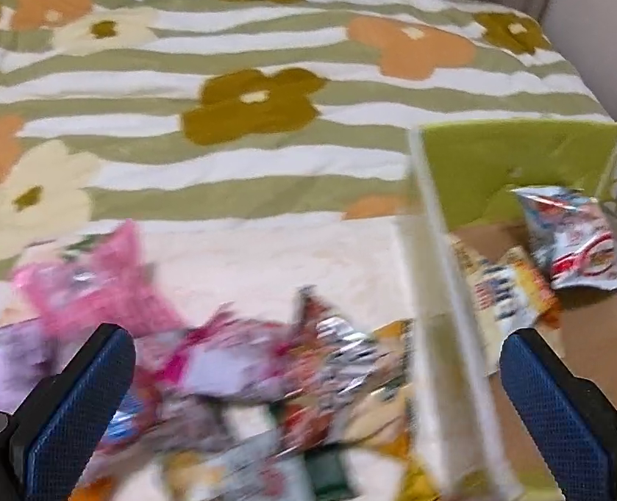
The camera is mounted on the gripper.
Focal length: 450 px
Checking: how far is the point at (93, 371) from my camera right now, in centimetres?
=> Around 9 cm
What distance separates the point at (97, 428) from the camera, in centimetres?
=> Around 9 cm
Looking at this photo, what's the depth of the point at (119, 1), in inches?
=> Around 41 in
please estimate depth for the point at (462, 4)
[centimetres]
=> Around 113 cm
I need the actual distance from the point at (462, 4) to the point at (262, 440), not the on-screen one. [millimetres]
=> Around 1290 mm
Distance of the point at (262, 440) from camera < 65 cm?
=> Yes
